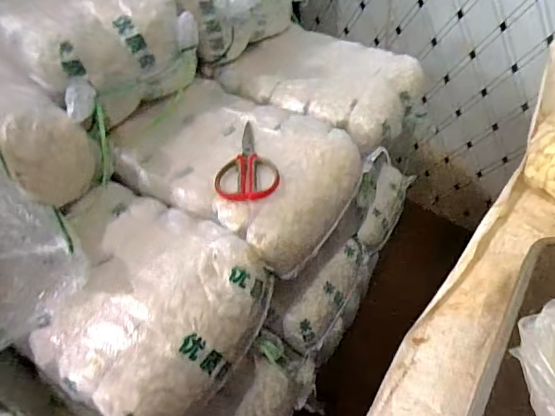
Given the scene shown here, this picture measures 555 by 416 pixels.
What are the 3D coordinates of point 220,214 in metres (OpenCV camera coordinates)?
(-0.083, 0.009, 0.686)

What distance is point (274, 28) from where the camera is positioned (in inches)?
38.24

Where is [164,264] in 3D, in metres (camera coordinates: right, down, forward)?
(-0.154, 0.077, 0.645)

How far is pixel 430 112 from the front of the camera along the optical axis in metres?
1.37

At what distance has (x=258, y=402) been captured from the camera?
0.88 meters

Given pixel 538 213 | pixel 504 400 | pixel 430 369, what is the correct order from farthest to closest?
pixel 538 213
pixel 430 369
pixel 504 400

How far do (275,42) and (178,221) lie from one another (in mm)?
511

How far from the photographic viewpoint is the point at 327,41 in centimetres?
98.3

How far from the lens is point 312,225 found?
2.294 ft

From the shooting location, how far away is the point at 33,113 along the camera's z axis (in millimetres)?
691

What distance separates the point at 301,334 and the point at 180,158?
441 millimetres

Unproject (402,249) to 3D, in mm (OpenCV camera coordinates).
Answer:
(478, 158, 1720)

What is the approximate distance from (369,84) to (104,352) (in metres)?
0.63

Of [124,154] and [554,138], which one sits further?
[124,154]

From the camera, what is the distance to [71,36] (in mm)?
726

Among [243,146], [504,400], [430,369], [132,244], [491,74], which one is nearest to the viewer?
[504,400]

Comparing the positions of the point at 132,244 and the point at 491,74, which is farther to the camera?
the point at 491,74

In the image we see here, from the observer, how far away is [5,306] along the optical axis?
0.67 meters

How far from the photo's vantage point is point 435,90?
52.10 inches

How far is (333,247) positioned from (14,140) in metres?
0.63

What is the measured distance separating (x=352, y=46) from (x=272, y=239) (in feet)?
1.68

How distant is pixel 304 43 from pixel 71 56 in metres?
0.48

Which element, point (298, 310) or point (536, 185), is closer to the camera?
point (536, 185)
